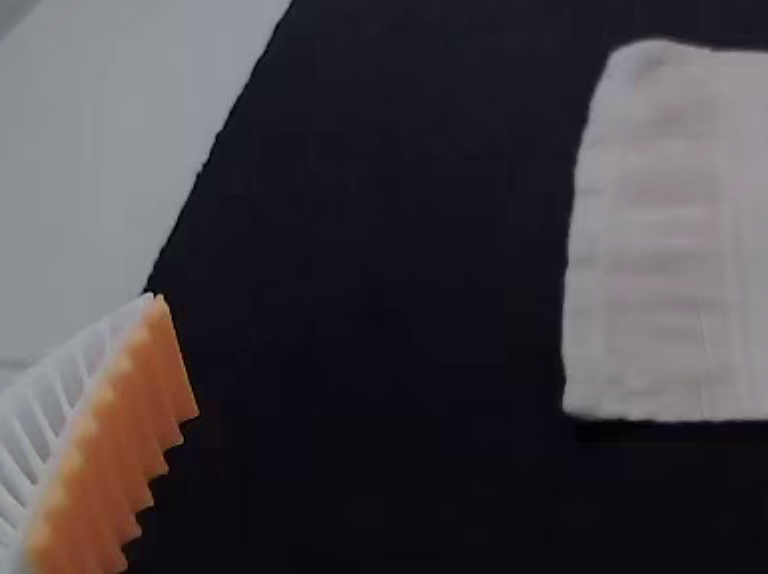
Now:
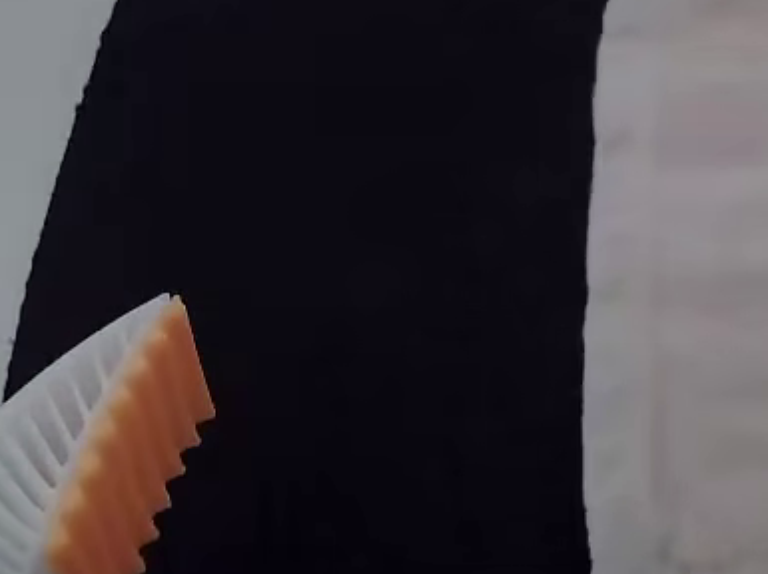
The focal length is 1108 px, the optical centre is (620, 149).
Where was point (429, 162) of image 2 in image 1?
[449, 166]
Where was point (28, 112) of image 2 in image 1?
[142, 136]
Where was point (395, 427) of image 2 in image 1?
[418, 290]
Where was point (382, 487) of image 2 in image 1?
[405, 319]
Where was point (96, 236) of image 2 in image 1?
[200, 198]
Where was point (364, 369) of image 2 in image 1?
[397, 263]
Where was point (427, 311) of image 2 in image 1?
[444, 235]
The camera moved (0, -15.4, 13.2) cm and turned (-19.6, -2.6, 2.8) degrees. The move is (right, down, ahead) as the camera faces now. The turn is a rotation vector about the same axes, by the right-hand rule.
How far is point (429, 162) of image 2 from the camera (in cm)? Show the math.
In image 1: (449, 166)
Lens distortion: small
With the camera's turn undone = (449, 166) rotated by (19.6, 2.6, -2.8) degrees = (484, -217)
Disparity in y = -217 − 162 = -379 px
Pixels from centre = -217 − 149 = -366 px
Depth = (focal length × move down − pixels from centre × move ahead) / disparity = (1108 × (-15.4) − (-366) × 13.2) / (-379) = (-17063.2 − (-4831.2)) / (-379) = -12232 / (-379) = 32.3 cm
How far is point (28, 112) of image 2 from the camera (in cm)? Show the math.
In image 1: (142, 136)
Lens distortion: too large to triangulate
Depth by eye ≈ 35.6 cm
